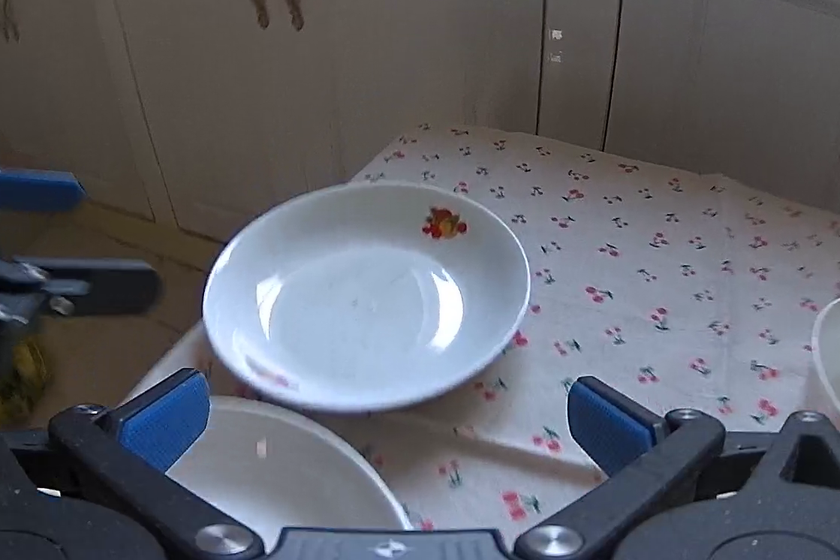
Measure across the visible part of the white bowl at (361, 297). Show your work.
Real size ≈ 17.7 cm
Opposite edges: (203, 307), (529, 288)
Size in pixels = sqrt((529 - 203)^2 + (307 - 288)^2) = 327 px
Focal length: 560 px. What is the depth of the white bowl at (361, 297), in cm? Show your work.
Depth = focal length * real size / size in pixels = 560 * 17.7 / 327 = 30.3 cm
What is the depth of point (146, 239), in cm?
126.6
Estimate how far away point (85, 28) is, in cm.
93.2
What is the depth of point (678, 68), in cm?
54.8
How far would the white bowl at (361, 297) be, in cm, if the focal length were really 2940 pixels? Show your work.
Depth = focal length * real size / size in pixels = 2940 * 17.7 / 327 = 159.1 cm
